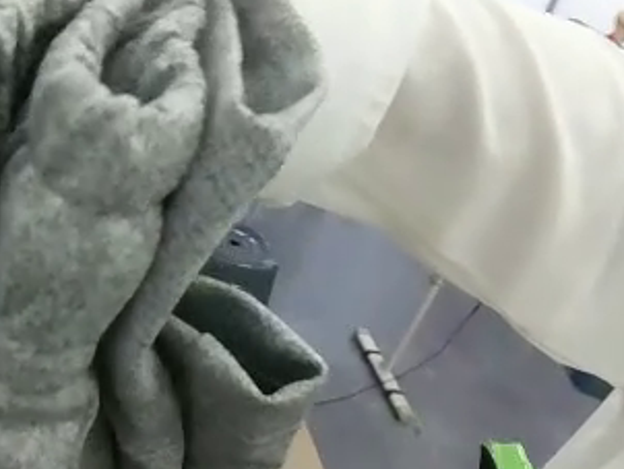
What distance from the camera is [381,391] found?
8.536ft

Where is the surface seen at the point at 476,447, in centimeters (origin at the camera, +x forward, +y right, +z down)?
(252.3, 58.3, 74.5)

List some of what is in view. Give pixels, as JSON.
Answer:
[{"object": "pants", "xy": [75, 253]}]

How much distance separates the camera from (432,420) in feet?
8.44

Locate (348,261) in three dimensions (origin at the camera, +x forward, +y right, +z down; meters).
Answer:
(3.442, 0.167, 0.123)

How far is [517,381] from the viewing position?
3065mm

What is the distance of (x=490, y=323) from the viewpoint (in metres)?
3.45

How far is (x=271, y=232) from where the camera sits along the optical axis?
11.099ft

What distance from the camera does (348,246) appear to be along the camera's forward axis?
11.822 ft

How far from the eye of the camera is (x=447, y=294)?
3568mm

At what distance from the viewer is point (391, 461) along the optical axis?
7.445 feet
